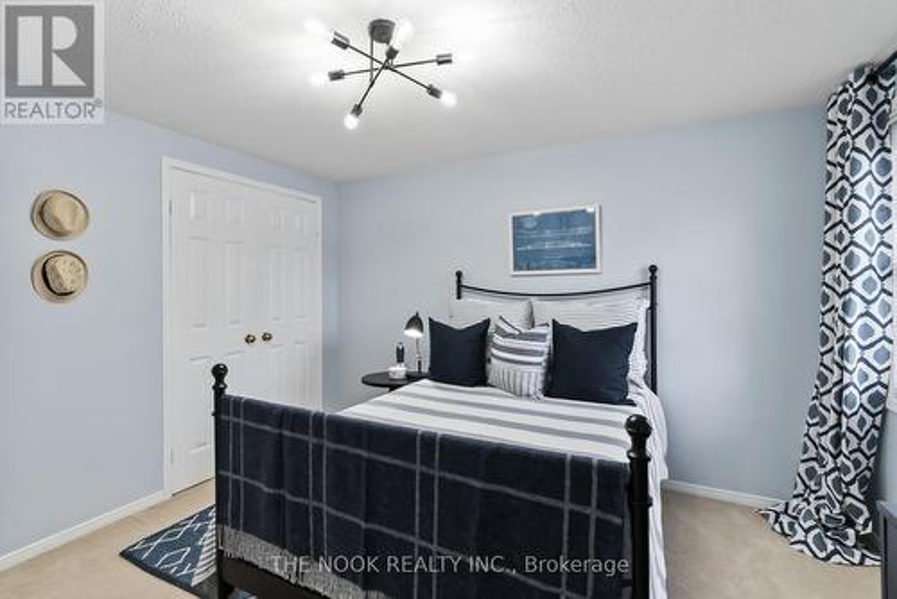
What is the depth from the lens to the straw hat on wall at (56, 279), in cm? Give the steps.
Edge pixels: (31, 276), (88, 276)
Real span across the view ~ 29.6 cm
Span in pixels = 88 - 31 = 57 px
Focal length ~ 430 px
Depth = focal length * real span / span in pixels = 430 * 29.6 / 57 = 223.3 cm
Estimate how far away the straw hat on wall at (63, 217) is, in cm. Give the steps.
Edge pixels: (30, 214), (90, 214)
Real span across the view ~ 30.4 cm
Span in pixels = 90 - 30 = 60 px
Depth = focal length * real span / span in pixels = 430 * 30.4 / 60 = 217.9 cm
